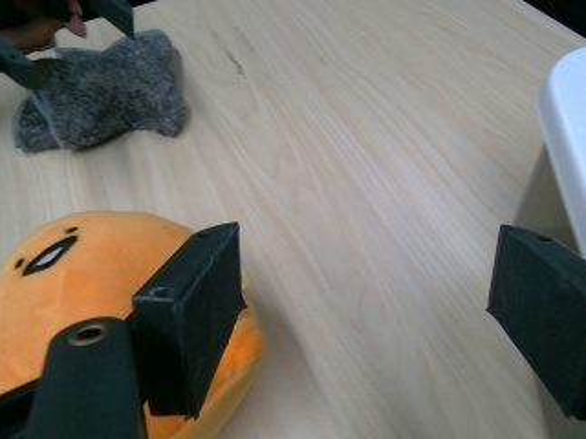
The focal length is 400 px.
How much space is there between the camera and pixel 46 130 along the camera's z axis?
37.3cm

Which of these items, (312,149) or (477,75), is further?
(477,75)

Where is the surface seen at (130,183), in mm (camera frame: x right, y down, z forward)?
(-136, -30, 349)

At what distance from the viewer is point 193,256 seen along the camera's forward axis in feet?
0.270

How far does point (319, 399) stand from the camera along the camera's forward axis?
0.234 meters

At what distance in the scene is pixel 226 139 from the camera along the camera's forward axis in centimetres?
36.7

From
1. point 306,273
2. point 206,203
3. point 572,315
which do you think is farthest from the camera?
point 206,203

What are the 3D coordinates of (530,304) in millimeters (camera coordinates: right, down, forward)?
(51, 18, 81)

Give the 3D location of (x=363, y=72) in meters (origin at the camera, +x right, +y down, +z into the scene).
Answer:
(0.072, -0.150, 0.401)

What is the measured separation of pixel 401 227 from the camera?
29.2cm

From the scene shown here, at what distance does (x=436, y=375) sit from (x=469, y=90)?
10.67 inches

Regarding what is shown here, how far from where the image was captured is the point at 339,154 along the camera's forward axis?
341mm

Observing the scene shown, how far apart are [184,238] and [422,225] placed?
0.561 ft

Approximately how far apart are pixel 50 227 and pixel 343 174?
20.5 cm

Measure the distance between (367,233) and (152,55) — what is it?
0.285 meters

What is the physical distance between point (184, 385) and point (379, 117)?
1.081 feet

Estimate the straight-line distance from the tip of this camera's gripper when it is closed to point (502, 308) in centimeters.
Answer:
4.0

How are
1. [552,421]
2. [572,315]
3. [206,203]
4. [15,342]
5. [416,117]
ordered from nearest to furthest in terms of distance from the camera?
[572,315], [15,342], [552,421], [206,203], [416,117]

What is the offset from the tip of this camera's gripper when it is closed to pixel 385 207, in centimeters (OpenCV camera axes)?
(5.3, -1.6, 19.3)

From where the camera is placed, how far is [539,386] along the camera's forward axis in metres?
0.220

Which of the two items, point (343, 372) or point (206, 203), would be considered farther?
point (206, 203)

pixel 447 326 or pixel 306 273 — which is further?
pixel 306 273

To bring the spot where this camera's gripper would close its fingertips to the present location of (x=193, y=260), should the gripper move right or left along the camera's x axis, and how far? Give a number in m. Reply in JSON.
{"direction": "left", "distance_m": 0.038}

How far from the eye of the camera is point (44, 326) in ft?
0.566

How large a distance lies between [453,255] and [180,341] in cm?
24.5

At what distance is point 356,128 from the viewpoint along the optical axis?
0.356 m

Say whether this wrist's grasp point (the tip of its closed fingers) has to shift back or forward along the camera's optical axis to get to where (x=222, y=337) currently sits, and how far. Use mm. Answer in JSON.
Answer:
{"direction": "back", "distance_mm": 26}
